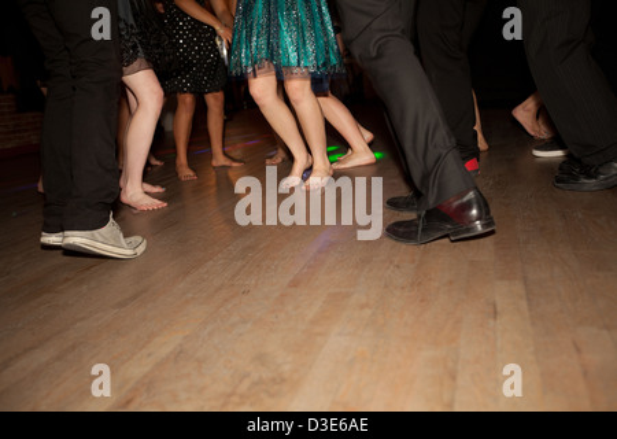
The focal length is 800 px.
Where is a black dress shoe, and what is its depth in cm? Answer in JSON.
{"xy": [447, 221], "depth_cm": 216.8}
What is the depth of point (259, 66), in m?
2.985
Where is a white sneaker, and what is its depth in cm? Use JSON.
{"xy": [104, 242], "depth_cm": 230.0}
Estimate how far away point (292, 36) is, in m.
2.918
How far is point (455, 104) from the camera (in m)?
2.867
